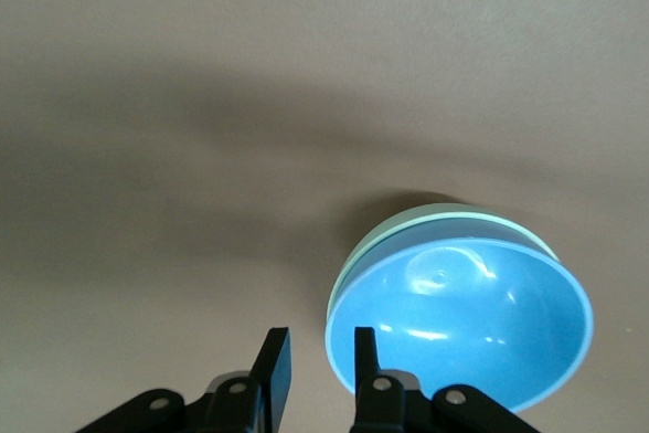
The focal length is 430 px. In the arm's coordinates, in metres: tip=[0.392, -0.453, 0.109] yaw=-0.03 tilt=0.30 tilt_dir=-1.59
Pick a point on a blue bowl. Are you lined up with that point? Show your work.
Blue bowl: pixel (469, 302)
Going straight down, the gripper lands at: (331, 221)
Gap right in the image ~ 0.083 m
Gap up in the image ~ -0.042 m
Image right, in the arm's axes = (cos(yaw), sin(yaw)) = (cos(-0.03), sin(-0.03)) = (1.000, -0.030)
Image up, in the arm's axes = (-sin(yaw), cos(yaw)) = (0.030, 1.000)
Move = gap right * image right + gap up * image up = 0.083 * (1.000, -0.030) + (-0.042) * (0.030, 1.000) = (0.082, -0.044) m
Goal = tip + move = (0.392, -0.453) + (0.082, -0.044) = (0.474, -0.497) m
Distance to move = sqrt(0.082**2 + (-0.044)**2) = 0.093 m
Lined up (within 0.02 m)? 0.093 >= 0.02, so no
